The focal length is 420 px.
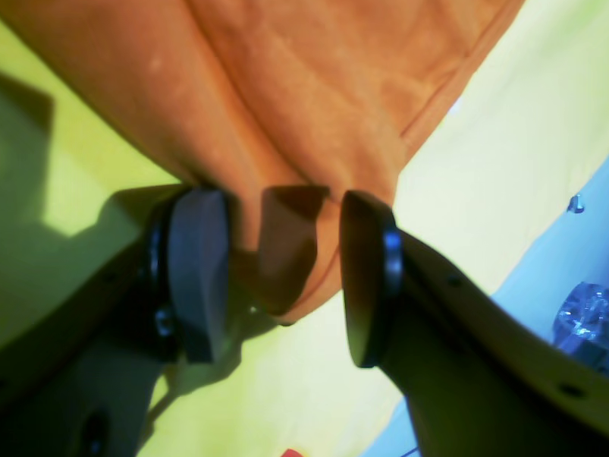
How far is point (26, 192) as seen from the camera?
0.312ft

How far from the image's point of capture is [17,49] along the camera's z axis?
0.273ft

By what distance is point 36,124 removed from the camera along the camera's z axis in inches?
3.59

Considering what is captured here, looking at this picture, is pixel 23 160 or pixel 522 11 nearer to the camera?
pixel 23 160

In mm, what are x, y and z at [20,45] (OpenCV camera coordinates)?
(-60, -38, 83)

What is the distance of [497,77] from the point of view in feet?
0.624

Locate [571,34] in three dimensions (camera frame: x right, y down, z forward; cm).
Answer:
(13.3, -9.7, 21.7)

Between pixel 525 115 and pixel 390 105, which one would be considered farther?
pixel 525 115

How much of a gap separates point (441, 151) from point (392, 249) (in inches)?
4.67

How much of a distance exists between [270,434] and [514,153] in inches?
7.76

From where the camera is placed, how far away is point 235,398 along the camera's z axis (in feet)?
0.561

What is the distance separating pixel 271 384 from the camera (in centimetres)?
18.4

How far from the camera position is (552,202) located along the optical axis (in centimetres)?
31.5

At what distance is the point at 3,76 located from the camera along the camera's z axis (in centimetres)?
8.3

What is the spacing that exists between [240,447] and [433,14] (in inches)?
7.59

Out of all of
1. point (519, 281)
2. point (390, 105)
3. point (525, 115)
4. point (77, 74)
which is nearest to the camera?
point (77, 74)

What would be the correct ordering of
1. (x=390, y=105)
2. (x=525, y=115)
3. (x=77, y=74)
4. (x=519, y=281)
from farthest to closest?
(x=519, y=281)
(x=525, y=115)
(x=390, y=105)
(x=77, y=74)

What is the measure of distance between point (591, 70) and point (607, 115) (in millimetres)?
70

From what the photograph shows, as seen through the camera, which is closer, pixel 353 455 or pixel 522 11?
pixel 522 11

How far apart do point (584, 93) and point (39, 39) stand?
0.289 m

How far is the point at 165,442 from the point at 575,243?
16.35 inches

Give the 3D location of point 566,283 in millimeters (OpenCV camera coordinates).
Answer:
(290, 61, 479)

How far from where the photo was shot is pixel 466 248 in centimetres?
25.1
